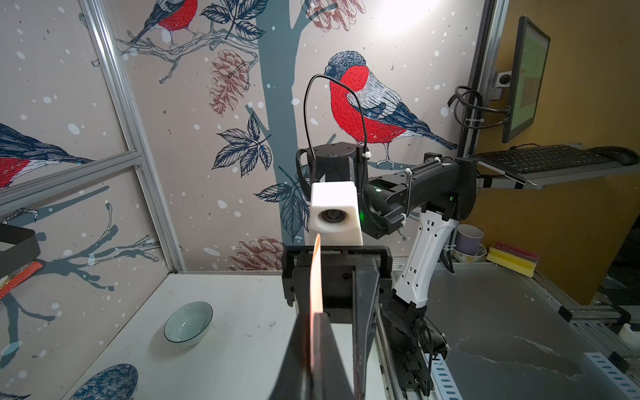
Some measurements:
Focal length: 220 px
**Question:** Which is nearer in depth, point (393, 16) or point (216, 161)? Tell me briefly.
**Answer:** Looks like point (393, 16).

**Question:** Between point (446, 277) and point (165, 383), what's the distance? Tell me briefly.
**Answer:** Straight line: 83.5 centimetres.

**Question:** Compute the norm of the vector from point (393, 16) to point (464, 376). Tell me briefly.
**Answer:** ~82.9 centimetres

**Question:** What's the camera depth reading for point (329, 28)? Tell me briefly.
**Answer:** Roughly 59.7 centimetres.

**Question:** Is point (464, 376) less than 30 centimetres away from where the picture was taken? Return a boolean.
**Answer:** False

**Question:** What depth would a depth sensor at the camera report for point (165, 383)? Tell me briefly.
**Answer:** 50.7 centimetres.

**Question:** Depth to point (446, 277), please. Tell me briefly.
**Answer:** The camera is 76.3 centimetres from point (446, 277).

**Question:** Please report the distance between the lens and point (542, 265). Tell me briefly.
**Answer:** Approximately 92.3 centimetres.

